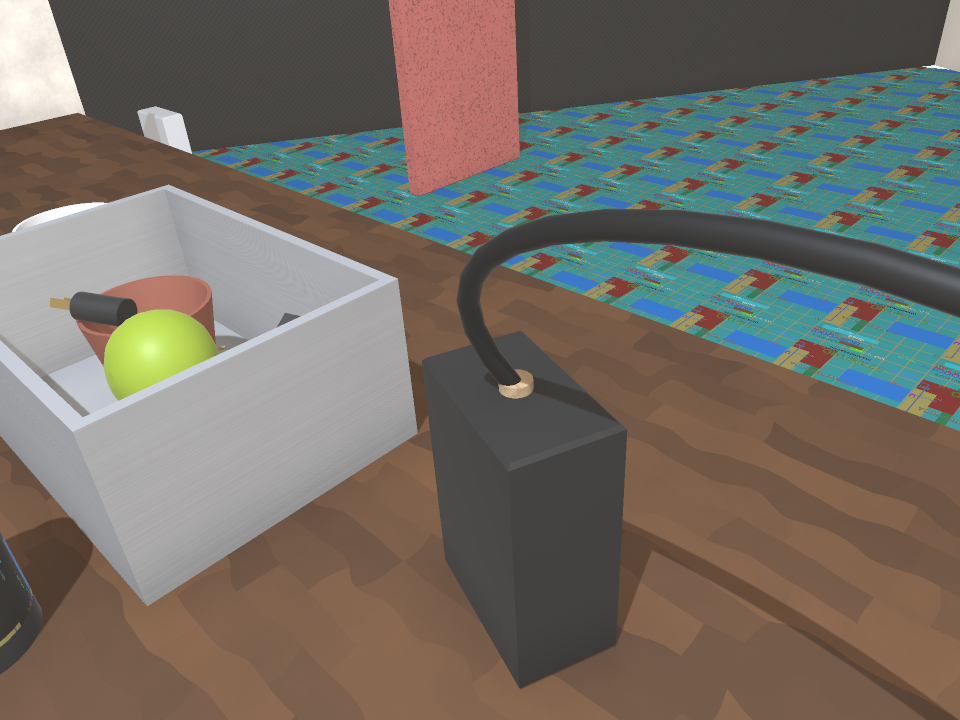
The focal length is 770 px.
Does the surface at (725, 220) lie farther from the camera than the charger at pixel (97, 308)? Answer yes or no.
No.
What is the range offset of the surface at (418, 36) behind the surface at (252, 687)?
213.1 cm.
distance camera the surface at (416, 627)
39.8 cm.
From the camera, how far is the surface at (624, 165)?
290.4 cm.
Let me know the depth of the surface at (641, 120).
340.3 cm.
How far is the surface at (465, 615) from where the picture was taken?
40.3 cm.
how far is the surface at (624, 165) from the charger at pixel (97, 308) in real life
261.6 cm.
